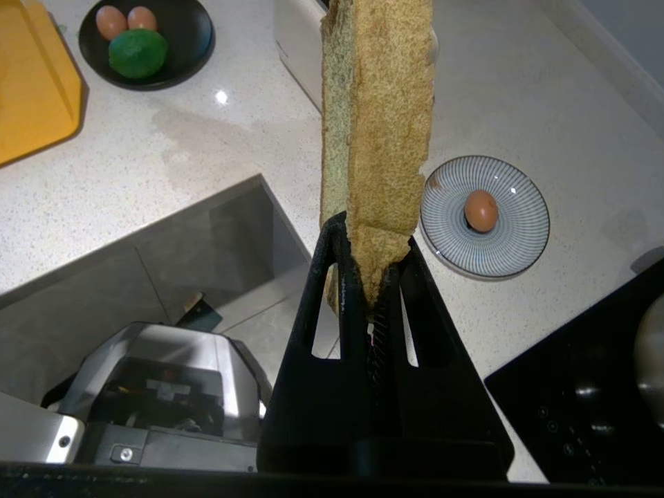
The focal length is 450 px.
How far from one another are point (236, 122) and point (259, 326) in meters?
0.895

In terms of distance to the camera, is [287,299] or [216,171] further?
[287,299]

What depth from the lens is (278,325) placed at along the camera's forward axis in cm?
144.6

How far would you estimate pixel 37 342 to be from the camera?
131.8 centimetres

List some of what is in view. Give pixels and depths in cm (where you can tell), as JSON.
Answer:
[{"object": "bench", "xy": [167, 180], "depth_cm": 62.4}, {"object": "striped plate", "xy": [516, 242], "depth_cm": 62.6}, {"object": "bread", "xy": [377, 131]}]

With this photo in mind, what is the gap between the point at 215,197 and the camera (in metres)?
0.630

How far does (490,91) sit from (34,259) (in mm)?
716

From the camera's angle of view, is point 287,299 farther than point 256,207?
Yes

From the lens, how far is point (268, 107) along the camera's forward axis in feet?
2.234

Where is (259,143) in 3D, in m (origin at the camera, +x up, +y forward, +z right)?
(0.156, 0.658, -0.108)

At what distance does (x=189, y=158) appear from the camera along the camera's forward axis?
2.097ft

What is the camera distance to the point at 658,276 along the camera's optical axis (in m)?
0.624

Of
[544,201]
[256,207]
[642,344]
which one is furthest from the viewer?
[256,207]

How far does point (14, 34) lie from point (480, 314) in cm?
82.1

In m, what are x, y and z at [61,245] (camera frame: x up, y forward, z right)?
(0.005, 0.579, -0.358)

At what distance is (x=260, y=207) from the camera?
2.384 ft

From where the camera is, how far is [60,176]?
61.1 cm

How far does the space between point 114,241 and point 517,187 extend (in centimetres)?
56.5
